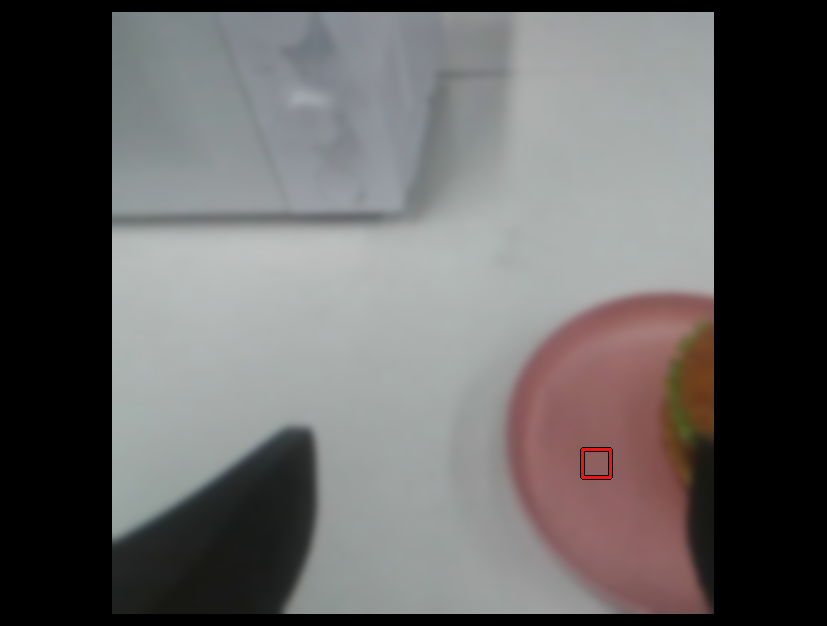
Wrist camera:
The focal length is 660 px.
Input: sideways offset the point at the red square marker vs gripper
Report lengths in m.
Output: Right by 0.054 meters
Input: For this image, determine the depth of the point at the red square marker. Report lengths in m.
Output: 0.384 meters
